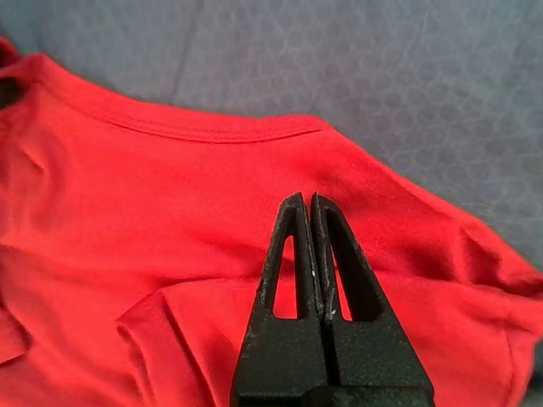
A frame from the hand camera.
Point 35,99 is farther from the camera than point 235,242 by 1 inch.
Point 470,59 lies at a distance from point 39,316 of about 9 inches.
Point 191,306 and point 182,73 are 4 inches apart.
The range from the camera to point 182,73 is 6 inches.
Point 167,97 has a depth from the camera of 6 inches.
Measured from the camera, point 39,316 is 8 inches away.
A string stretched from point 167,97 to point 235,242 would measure 3 inches.
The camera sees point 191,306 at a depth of 6 inches.
